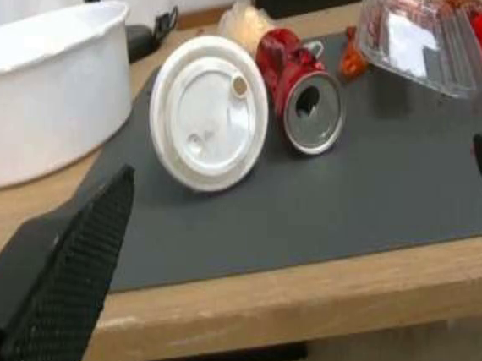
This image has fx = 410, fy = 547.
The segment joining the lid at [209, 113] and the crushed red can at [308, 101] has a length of 3.3 inches.
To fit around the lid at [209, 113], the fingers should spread 3.5 inches.
